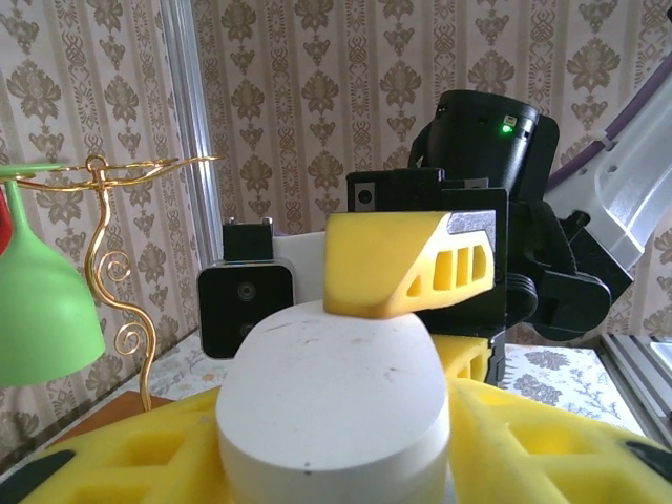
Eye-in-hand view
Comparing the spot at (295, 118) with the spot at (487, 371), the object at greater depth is the spot at (295, 118).
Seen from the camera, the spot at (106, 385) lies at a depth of 62 centimetres.
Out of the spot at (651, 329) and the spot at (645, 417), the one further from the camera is the spot at (651, 329).
